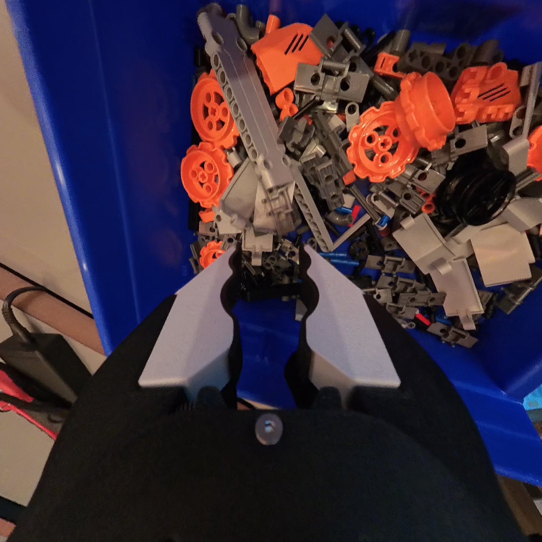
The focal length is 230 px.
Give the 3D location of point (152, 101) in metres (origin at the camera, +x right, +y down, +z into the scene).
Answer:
(-0.065, -0.093, 0.125)

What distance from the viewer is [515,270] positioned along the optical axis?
154mm

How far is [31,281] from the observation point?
0.28 m

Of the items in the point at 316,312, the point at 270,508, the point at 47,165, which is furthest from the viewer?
the point at 47,165

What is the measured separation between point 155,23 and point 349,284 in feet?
0.52

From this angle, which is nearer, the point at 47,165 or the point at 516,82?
the point at 516,82

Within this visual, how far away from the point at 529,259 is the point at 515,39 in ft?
0.41

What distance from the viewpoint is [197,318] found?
0.268 feet

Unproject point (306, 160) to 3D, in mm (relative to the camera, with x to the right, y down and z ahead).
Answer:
(21, -66, 136)

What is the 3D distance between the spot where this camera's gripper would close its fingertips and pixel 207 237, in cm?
7.4

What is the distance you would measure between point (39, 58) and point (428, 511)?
6.32 inches

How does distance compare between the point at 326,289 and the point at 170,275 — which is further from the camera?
the point at 170,275

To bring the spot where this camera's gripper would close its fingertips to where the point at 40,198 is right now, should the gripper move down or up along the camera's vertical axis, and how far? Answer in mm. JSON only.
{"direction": "up", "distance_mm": 54}

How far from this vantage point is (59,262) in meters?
0.26

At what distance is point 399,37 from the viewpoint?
0.375 feet

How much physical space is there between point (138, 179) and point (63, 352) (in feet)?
0.85

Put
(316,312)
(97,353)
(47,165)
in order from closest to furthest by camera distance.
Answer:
(316,312), (47,165), (97,353)

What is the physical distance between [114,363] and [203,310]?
0.03 meters

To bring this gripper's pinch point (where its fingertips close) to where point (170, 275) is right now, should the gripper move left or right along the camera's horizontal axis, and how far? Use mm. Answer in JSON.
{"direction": "left", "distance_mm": 80}

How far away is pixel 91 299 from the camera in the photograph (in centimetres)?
12.3

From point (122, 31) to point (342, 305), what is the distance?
0.501 feet

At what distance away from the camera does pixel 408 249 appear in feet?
0.56

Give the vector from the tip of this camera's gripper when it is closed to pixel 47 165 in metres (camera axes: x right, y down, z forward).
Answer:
(-0.199, -0.078, 0.050)

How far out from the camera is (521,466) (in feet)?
0.43

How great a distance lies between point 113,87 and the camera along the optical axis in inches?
4.08

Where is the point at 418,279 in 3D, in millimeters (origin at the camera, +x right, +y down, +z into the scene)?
(122, 7, 189)

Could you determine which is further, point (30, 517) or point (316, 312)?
point (316, 312)
